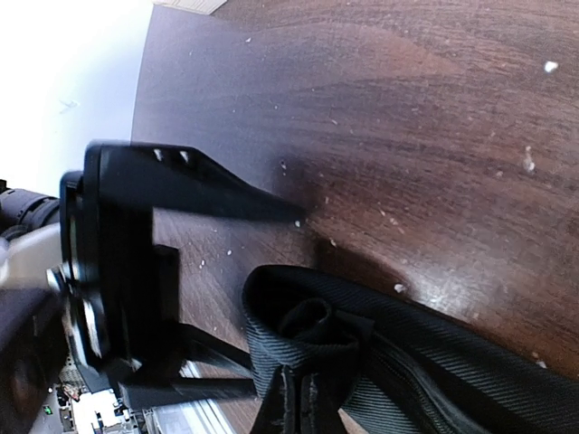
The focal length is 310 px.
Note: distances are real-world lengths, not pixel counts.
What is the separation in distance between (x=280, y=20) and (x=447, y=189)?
0.398 feet

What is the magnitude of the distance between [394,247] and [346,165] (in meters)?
0.04

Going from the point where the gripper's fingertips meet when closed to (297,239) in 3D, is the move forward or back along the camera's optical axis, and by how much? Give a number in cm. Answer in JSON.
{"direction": "forward", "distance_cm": 4.1}

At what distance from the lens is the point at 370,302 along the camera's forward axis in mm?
95

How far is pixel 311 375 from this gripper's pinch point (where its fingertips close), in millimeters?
14

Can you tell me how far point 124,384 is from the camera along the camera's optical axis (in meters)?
0.12

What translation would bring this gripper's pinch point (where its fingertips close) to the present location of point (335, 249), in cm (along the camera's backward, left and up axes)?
(-2.3, -1.4, 4.2)

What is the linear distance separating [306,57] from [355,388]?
5.26 inches

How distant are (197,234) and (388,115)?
183 millimetres

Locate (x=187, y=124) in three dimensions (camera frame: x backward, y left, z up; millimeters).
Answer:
(-250, 93, 79)

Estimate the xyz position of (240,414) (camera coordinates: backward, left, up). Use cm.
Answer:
(-19.5, 4.0, -15.0)

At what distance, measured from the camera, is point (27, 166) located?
48.5cm

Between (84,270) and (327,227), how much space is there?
4.10 inches

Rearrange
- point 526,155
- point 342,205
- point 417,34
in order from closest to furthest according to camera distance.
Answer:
point 526,155 < point 417,34 < point 342,205

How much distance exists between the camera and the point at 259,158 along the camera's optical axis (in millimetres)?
156

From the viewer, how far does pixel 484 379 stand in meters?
0.06

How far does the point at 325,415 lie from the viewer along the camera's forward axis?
6.3cm

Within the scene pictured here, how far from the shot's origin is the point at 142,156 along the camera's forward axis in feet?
0.33

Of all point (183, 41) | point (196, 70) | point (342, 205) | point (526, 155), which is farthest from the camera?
point (183, 41)

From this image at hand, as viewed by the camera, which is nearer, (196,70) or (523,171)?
(523,171)

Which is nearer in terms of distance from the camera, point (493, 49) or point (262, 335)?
point (493, 49)

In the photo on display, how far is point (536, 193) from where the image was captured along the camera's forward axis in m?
0.06

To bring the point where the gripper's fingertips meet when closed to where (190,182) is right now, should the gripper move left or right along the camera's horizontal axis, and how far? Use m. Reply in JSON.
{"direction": "left", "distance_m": 0.038}

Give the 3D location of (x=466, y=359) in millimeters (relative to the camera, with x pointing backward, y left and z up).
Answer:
(-68, -47, -39)

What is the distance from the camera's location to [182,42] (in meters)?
0.28

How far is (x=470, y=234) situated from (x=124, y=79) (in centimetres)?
68.8

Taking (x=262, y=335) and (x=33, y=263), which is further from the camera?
(x=33, y=263)
